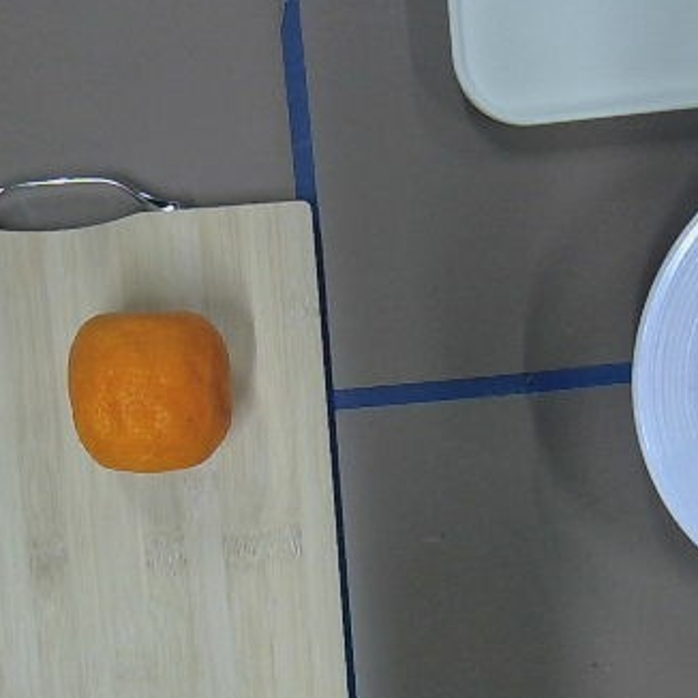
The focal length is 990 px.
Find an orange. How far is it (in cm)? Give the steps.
Position in the image: (148, 377)
Opposite edges: (69, 392), (230, 392)
Apparent span = 230 - 69 = 161 px
Actual span ~ 6.7 cm
Distance = focal length * actual span / apparent span = 990 * 6.7 / 161 = 41.2 cm
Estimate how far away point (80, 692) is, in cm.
49.2
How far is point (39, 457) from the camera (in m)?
0.474
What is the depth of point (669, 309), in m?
0.448
